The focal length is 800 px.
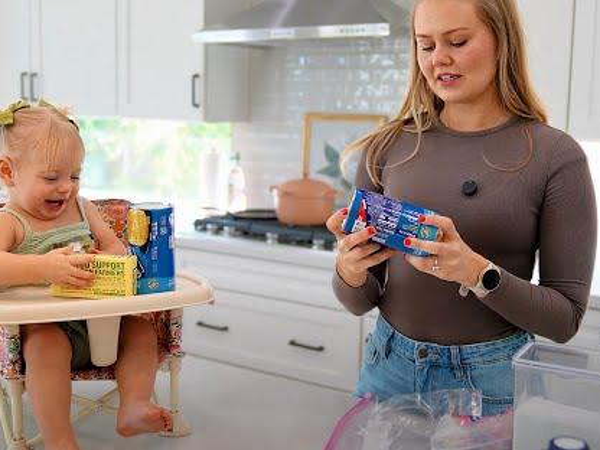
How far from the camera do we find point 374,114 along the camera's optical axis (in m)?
3.33

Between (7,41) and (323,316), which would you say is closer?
(323,316)

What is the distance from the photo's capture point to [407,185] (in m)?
1.25

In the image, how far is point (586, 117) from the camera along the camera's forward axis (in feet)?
8.49

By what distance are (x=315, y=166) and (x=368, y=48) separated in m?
0.55

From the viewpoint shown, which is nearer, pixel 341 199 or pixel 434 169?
pixel 434 169

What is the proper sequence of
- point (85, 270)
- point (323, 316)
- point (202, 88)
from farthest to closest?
point (202, 88) > point (323, 316) > point (85, 270)

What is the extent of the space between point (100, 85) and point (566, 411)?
3113 millimetres

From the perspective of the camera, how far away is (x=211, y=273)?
3074 millimetres

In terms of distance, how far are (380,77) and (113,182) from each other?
5.50 ft

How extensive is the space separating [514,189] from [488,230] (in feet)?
0.23

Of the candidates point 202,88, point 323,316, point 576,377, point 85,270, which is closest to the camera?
point 576,377

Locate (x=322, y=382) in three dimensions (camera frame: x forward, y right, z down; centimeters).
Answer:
(290, 8, 57)

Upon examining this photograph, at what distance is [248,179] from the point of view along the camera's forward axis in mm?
3750

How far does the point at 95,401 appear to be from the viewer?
130 cm

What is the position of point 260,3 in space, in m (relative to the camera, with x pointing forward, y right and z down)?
(3.24, -0.16, -0.90)

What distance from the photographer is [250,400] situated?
1371 mm

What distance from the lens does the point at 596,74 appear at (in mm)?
2558

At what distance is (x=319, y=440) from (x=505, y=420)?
1.00ft

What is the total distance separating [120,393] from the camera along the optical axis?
4.01 feet

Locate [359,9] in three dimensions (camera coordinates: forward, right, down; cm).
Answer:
(288, 22, -78)

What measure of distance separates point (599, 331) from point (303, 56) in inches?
70.1

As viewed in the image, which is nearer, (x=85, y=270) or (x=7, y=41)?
(x=85, y=270)
